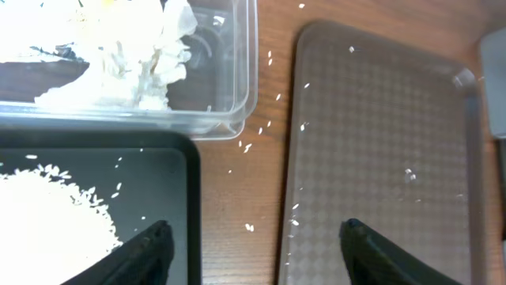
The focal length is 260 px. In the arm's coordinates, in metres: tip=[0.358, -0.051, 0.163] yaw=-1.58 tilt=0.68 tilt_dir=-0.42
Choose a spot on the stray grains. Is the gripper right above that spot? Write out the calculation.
Stray grains: at (410, 175)
Spot straight below the gripper: (202, 202)
Offset right in the image ~ 0.270 m
Offset up in the image ~ 0.031 m
Image right, in the arm's axes = (cos(yaw), sin(yaw)) = (cos(-1.58), sin(-1.58)) = (-0.009, -1.000)
Image up, in the arm's axes = (-sin(yaw), cos(yaw)) = (1.000, -0.009)
Move = offset right * image right + offset up * image up = 0.270 * (-0.009, -1.000) + 0.031 * (1.000, -0.009) = (0.029, -0.270) m
New position = tip + move = (0.358, -0.051) + (0.029, -0.270) = (0.387, -0.321) m
Length of the move = sqrt(0.029**2 + (-0.270)**2) = 0.272 m
Lined up (within 0.02 m)? 0.272 >= 0.02, so no
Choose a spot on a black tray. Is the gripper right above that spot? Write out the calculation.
Black tray: at (158, 165)
Spot straight below the gripper: (202, 202)
Offset right in the image ~ -0.041 m
Offset up in the image ~ 0.034 m
Image right, in the arm's axes = (cos(yaw), sin(yaw)) = (cos(-1.58), sin(-1.58)) = (-0.009, -1.000)
Image up, in the arm's axes = (-sin(yaw), cos(yaw)) = (1.000, -0.009)
Move = offset right * image right + offset up * image up = -0.041 * (-0.009, -1.000) + 0.034 * (1.000, -0.009) = (0.034, 0.041) m
New position = tip + move = (0.358, -0.051) + (0.034, 0.041) = (0.392, -0.010) m
Length of the move = sqrt(0.034**2 + 0.041**2) = 0.053 m
Lined up (within 0.02 m)? 0.053 >= 0.02, so no
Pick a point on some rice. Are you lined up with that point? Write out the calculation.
Rice: at (47, 207)
Spot straight below the gripper: (202, 202)
Offset right in the image ~ -0.126 m
Offset up in the image ~ -0.004 m
Image right, in the arm's axes = (cos(yaw), sin(yaw)) = (cos(-1.58), sin(-1.58)) = (-0.009, -1.000)
Image up, in the arm's axes = (-sin(yaw), cos(yaw)) = (1.000, -0.009)
Move = offset right * image right + offset up * image up = -0.126 * (-0.009, -1.000) + (-0.004) * (1.000, -0.009) = (-0.003, 0.126) m
New position = tip + move = (0.358, -0.051) + (-0.003, 0.126) = (0.355, 0.075) m
Length of the move = sqrt((-0.003)**2 + 0.126**2) = 0.126 m
Lined up (within 0.02 m)? 0.126 >= 0.02, so no
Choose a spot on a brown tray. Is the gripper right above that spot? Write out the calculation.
Brown tray: at (379, 158)
Spot straight below the gripper: (202, 202)
Offset right in the image ~ 0.221 m
Offset up in the image ~ 0.051 m
Image right, in the arm's axes = (cos(yaw), sin(yaw)) = (cos(-1.58), sin(-1.58)) = (-0.009, -1.000)
Image up, in the arm's axes = (-sin(yaw), cos(yaw)) = (1.000, -0.009)
Move = offset right * image right + offset up * image up = 0.221 * (-0.009, -1.000) + 0.051 * (1.000, -0.009) = (0.049, -0.221) m
New position = tip + move = (0.358, -0.051) + (0.049, -0.221) = (0.407, -0.272) m
Length of the move = sqrt(0.049**2 + (-0.221)**2) = 0.226 m
Lined up (within 0.02 m)? 0.226 >= 0.02, so no
